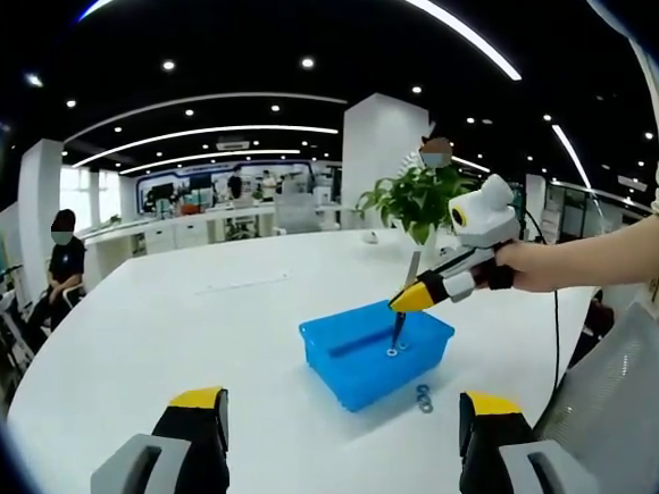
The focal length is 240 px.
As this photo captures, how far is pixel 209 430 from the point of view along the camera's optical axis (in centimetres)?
5.8

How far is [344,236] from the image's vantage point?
1115 mm

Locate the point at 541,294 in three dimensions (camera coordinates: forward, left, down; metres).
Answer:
(0.462, -0.585, 0.111)

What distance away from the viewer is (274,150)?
501.6cm

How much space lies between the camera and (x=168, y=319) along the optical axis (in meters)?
0.37

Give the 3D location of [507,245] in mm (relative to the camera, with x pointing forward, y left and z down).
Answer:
(211, -193, -8)

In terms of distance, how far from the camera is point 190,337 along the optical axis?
32.6 cm

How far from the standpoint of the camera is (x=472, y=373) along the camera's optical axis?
24.1cm

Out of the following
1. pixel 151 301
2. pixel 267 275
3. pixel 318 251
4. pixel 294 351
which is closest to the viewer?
pixel 294 351

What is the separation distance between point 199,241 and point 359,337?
244.4 centimetres

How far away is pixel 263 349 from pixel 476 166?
570.4cm

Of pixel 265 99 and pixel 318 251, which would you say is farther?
pixel 265 99

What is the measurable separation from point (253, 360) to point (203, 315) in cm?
18.3

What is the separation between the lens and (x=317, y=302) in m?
0.46

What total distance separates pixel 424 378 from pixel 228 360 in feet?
0.85

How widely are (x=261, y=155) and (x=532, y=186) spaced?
639.9cm

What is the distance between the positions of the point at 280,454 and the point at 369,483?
0.08m

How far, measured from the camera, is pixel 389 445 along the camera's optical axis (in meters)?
0.16

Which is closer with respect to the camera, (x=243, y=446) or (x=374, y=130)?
(x=243, y=446)

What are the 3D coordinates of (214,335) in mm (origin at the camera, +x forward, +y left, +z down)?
(338, 190, 137)

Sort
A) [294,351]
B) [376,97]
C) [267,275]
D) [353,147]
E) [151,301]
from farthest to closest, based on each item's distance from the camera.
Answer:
[353,147] → [376,97] → [267,275] → [151,301] → [294,351]

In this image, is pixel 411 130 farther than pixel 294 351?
Yes

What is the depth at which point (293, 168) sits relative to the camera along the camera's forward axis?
5.16 m
